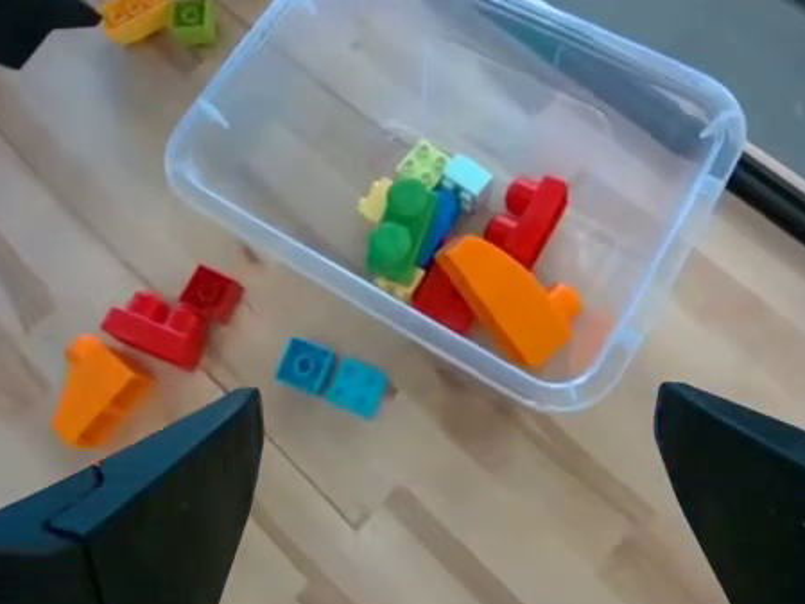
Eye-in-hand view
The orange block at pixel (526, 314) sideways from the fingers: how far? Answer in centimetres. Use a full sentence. Compared with the fingertips, the orange block at pixel (526, 314) sits off to the side by 5.7 cm to the right.
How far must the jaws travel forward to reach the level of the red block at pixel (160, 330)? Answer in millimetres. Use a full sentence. The red block at pixel (160, 330) lies ahead of the gripper tips, along the gripper axis, by 278 mm.
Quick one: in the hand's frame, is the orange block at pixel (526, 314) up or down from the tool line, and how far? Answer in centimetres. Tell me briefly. Shift 6.9 cm down.
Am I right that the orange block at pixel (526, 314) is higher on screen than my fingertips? Yes.
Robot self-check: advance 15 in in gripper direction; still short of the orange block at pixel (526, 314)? no
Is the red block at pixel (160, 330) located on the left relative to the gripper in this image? yes
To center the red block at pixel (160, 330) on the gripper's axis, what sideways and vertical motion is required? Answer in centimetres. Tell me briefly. Shift 18.9 cm to the left and 9.1 cm down.
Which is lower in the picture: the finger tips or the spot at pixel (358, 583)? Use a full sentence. The spot at pixel (358, 583) is lower in the picture.
